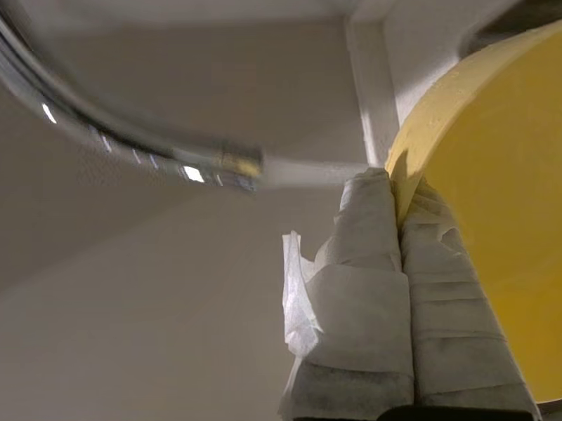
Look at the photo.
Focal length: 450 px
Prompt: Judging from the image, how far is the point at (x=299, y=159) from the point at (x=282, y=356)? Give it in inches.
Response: About 10.4 inches, straight-line.

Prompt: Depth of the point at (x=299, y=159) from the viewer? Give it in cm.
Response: 63.0 centimeters or so.

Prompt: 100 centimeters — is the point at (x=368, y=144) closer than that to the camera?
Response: Yes

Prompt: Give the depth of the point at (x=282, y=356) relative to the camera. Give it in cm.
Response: I'd estimate 58.2 centimeters.

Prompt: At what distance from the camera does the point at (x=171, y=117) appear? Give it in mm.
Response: Maybe 586 millimeters.

